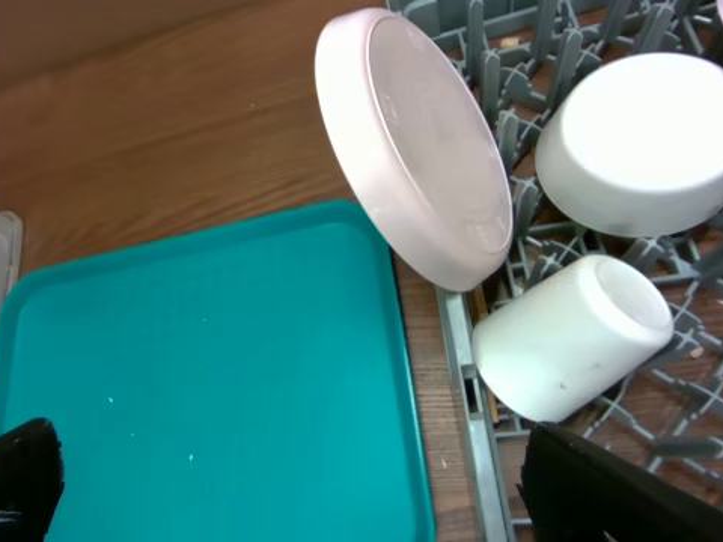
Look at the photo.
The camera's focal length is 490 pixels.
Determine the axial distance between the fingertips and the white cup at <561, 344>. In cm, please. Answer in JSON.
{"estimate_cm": 14.4}
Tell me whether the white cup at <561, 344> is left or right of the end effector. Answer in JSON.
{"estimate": "right"}
